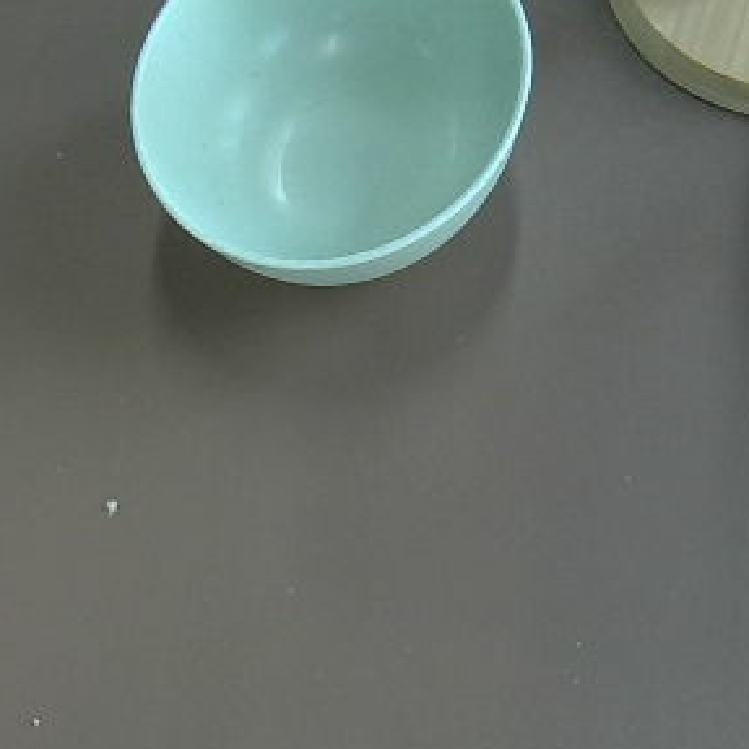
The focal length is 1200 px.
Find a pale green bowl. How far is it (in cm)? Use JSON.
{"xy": [334, 76], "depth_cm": 44.5}
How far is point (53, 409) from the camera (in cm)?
45.8
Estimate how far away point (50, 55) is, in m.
0.49
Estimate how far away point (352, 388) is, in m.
0.43
